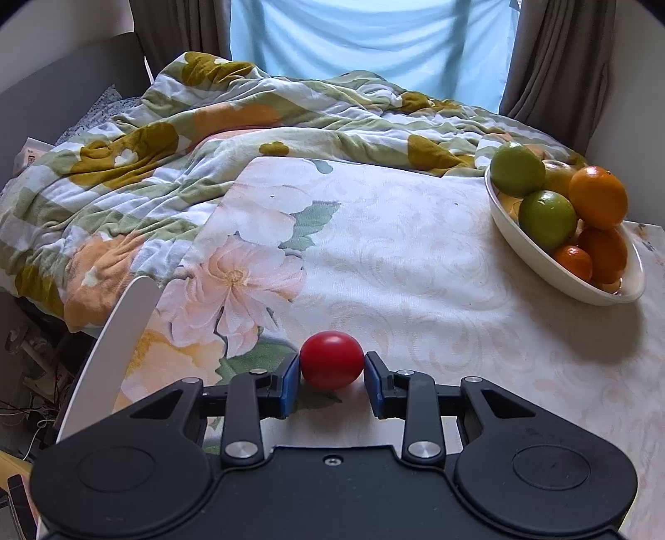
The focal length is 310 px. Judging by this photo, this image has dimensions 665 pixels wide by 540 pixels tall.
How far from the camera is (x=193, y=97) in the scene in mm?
719

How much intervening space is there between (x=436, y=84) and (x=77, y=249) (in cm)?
143.9

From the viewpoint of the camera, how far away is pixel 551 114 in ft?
3.05

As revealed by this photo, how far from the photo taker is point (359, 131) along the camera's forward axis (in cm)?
65.6

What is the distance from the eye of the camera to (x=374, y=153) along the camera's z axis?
0.61 meters

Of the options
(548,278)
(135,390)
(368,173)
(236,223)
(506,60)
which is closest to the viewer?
(135,390)

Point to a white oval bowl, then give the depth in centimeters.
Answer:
(536,254), 18.1 centimeters

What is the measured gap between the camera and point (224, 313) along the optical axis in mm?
181

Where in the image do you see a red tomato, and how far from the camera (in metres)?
(331, 359), 0.133 metres

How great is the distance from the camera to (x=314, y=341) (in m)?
0.14

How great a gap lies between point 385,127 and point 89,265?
0.69m

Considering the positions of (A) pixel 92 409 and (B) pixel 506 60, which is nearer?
(A) pixel 92 409

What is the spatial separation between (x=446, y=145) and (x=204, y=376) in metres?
0.79

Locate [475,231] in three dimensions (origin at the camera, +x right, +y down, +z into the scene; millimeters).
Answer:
(119, -50, 237)

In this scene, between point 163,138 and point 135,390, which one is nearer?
point 135,390

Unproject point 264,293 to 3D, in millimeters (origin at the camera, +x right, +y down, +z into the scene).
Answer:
(-43, 1, 191)

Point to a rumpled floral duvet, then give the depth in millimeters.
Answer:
[187, 137], 657 millimeters

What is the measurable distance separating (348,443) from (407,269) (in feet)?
0.39

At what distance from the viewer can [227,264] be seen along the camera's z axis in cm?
20.4

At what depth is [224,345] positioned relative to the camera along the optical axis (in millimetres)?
168
